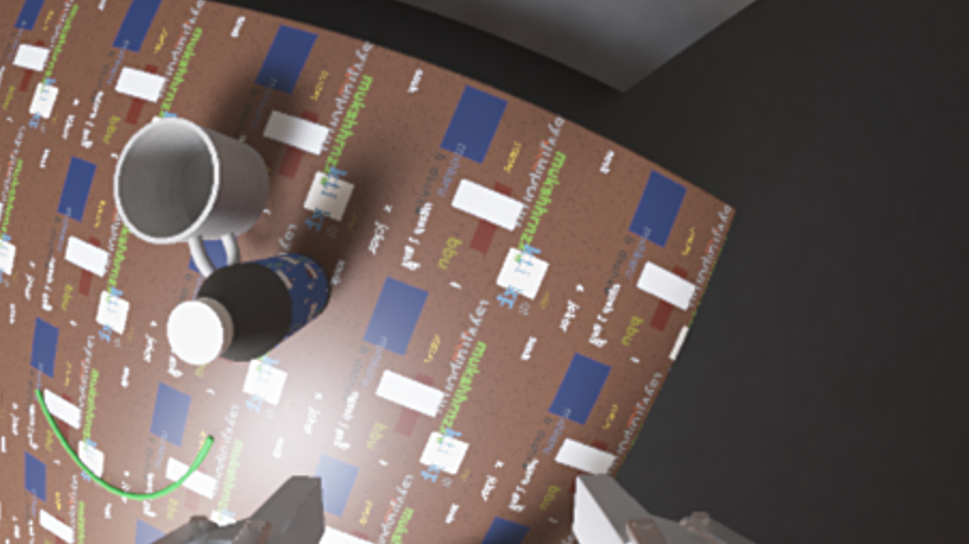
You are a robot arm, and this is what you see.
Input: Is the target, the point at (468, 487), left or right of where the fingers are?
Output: Right.
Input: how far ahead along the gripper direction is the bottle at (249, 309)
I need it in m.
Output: 0.107 m.
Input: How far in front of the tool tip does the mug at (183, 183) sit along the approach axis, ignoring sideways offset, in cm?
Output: 24.1 cm.
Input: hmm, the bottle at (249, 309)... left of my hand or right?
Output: Left.
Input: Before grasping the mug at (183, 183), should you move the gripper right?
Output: No.
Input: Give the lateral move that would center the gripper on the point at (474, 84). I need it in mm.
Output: Right 20 mm.
